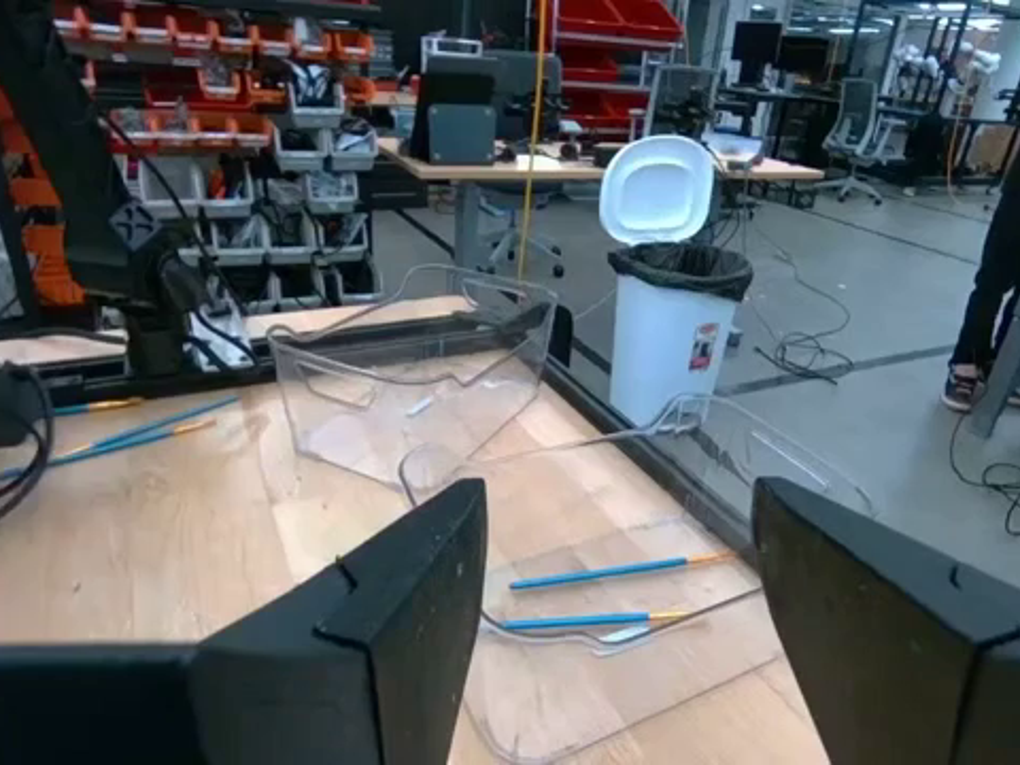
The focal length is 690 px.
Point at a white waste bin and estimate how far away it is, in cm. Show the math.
Pixel: (683, 279)
Endpoints: (669, 136), (684, 392)
Apparent span = √((684 − 669)² + (392 − 136)²) = 256 px
Real span ≈ 84.5 cm
Distance = focal length × real span ÷ apparent span = 690 × 84.5 ÷ 256 = 227.8 cm
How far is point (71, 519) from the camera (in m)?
0.49
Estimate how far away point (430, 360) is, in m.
0.79
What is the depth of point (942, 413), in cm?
267.7
